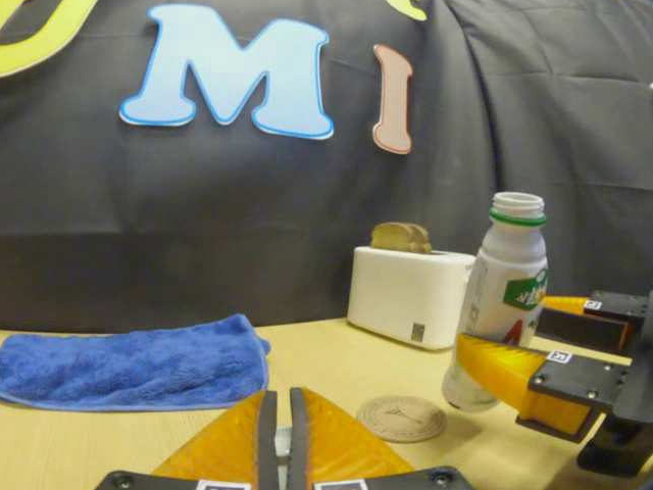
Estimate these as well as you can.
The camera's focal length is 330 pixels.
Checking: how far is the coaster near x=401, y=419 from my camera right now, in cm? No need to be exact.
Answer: Estimated at 29 cm.
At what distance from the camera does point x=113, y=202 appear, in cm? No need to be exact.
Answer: I'd estimate 44 cm.
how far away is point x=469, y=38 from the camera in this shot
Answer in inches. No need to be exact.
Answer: That's 29 in.
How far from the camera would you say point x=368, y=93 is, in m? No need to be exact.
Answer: 0.68 m.
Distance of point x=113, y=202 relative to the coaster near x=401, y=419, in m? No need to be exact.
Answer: Approximately 0.53 m.
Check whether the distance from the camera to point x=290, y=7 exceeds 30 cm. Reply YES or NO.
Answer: YES
